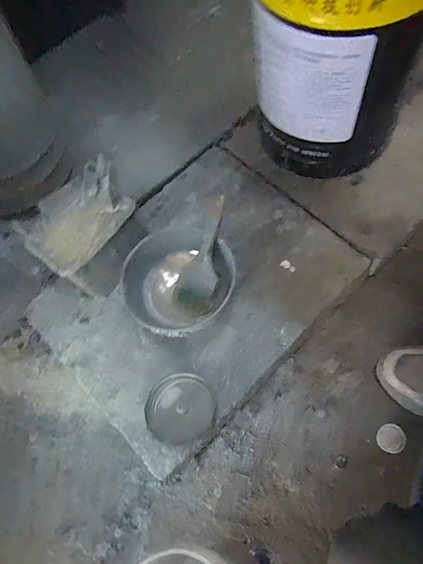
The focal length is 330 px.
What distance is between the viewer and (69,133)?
2.460ft

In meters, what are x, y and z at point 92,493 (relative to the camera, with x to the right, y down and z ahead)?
(-0.191, 0.344, 0.514)

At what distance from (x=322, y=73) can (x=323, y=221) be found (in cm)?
21.8

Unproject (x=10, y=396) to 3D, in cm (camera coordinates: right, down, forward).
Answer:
(-35.9, 21.2, 61.6)

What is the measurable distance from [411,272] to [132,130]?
0.636 meters

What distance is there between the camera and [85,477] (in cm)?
52.6

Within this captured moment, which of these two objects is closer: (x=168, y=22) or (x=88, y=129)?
(x=88, y=129)

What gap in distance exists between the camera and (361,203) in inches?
24.05

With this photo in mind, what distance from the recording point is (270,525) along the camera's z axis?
1.511 ft

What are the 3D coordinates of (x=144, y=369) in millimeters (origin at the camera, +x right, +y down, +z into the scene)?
(-105, 143, 531)

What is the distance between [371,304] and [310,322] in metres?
0.139

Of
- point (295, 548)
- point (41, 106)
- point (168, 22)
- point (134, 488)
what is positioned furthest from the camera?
point (168, 22)

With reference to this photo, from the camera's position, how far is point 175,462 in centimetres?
46.2

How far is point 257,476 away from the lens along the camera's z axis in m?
0.497

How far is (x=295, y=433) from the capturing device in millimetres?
517

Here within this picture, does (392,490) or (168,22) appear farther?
(168,22)

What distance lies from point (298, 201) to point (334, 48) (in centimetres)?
23.1

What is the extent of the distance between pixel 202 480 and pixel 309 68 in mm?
619

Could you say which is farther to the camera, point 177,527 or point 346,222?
point 346,222

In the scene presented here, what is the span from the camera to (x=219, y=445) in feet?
1.712

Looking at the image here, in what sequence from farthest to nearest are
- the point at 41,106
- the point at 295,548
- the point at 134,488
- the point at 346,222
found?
the point at 41,106
the point at 346,222
the point at 134,488
the point at 295,548

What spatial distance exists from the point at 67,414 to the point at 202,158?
544 millimetres

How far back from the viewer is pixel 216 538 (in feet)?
1.514
